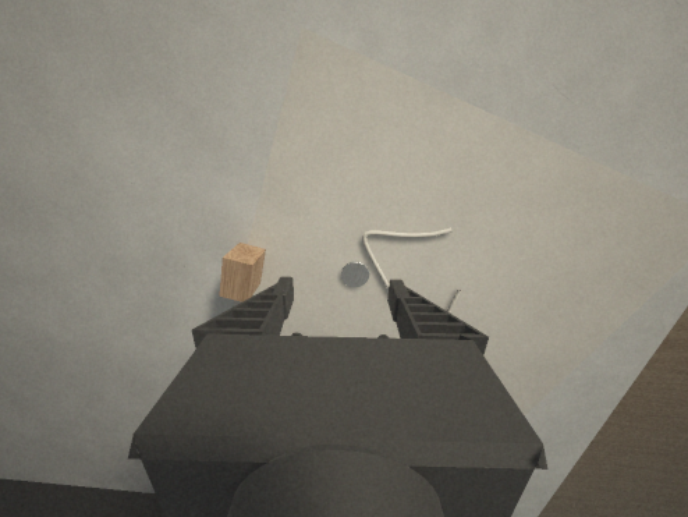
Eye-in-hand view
How far away does pixel x=133, y=223 sit from the point where this was shot?

217mm

How far into the scene is the block at x=241, y=272, counting from the camera?

196mm

For this image, determine the depth of the coin at x=355, y=273.

225mm

